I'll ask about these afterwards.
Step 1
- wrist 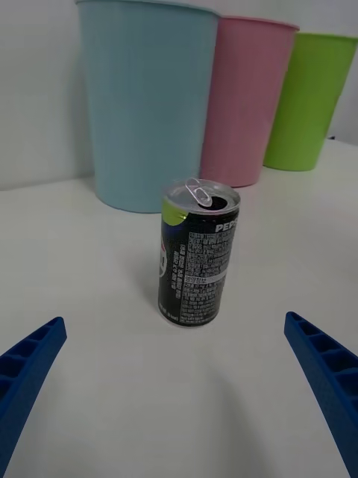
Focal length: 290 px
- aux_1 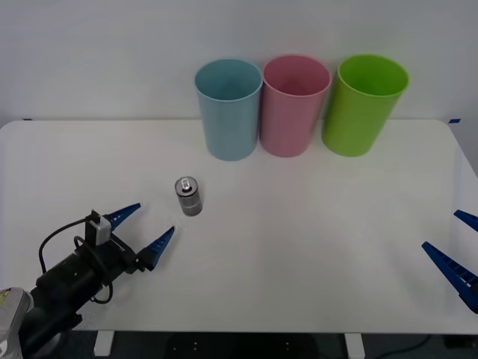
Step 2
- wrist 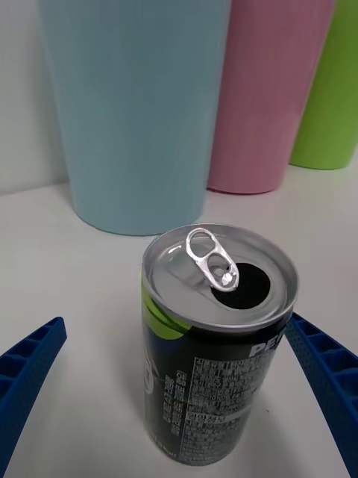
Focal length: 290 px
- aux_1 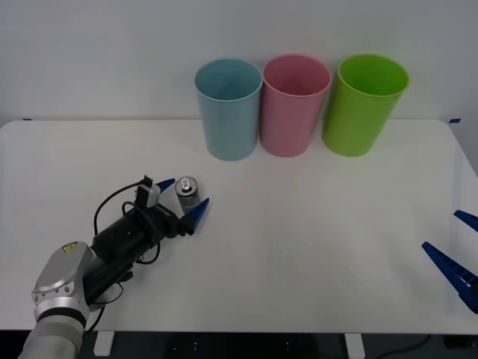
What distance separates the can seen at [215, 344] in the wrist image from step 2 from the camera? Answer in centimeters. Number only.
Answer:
8.3
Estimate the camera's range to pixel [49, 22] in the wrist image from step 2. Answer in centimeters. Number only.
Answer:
21.2
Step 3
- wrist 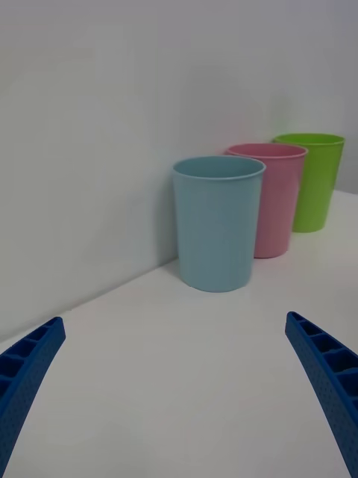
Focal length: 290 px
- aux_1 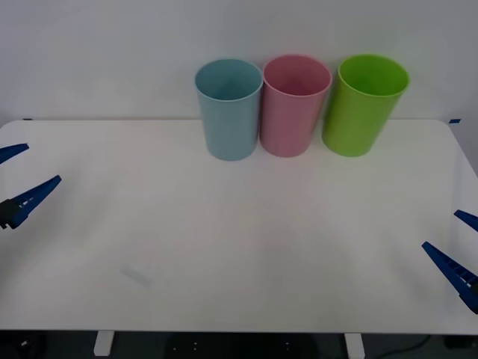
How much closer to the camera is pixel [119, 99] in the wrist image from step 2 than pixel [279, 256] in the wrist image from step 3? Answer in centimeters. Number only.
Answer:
44.4
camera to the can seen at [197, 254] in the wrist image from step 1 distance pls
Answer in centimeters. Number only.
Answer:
19.2
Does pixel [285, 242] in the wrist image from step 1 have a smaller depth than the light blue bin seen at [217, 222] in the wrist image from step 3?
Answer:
yes
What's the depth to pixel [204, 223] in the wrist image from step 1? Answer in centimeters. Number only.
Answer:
18.0
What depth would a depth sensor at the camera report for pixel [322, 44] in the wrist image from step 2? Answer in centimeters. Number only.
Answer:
30.9
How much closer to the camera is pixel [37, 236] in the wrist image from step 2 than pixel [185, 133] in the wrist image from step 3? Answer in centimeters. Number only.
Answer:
28.7
